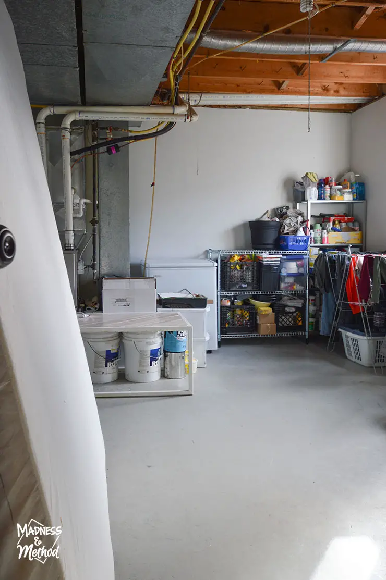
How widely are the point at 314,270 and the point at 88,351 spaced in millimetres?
2921

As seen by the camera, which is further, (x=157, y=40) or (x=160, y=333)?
(x=160, y=333)

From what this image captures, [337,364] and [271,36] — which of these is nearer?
[271,36]

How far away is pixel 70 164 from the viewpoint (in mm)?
3578

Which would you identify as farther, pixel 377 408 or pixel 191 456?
pixel 377 408

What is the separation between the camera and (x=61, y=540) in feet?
2.56

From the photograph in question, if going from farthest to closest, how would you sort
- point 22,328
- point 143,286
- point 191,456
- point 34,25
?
point 143,286 → point 191,456 → point 34,25 → point 22,328

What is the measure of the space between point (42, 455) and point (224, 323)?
180 inches

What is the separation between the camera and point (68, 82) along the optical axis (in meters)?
3.01

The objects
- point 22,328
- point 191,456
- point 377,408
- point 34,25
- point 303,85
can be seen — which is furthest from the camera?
point 303,85

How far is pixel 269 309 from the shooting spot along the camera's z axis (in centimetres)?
522

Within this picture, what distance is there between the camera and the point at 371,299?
4191mm

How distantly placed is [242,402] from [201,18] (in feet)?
10.6

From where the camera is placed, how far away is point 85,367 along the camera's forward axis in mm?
1577

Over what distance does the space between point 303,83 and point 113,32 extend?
3.56 metres

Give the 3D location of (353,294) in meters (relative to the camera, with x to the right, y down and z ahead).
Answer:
(1.68, 0.05, 4.42)

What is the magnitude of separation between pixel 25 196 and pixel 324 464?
2.22 metres

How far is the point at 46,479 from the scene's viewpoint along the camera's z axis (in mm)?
757

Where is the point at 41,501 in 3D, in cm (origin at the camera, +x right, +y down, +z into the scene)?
(-26, 37, 74)

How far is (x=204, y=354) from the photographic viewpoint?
14.6ft

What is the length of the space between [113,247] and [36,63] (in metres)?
2.03

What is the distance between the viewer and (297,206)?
5.71 m

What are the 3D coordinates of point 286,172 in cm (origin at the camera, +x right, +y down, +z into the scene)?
(126, -160, 575)
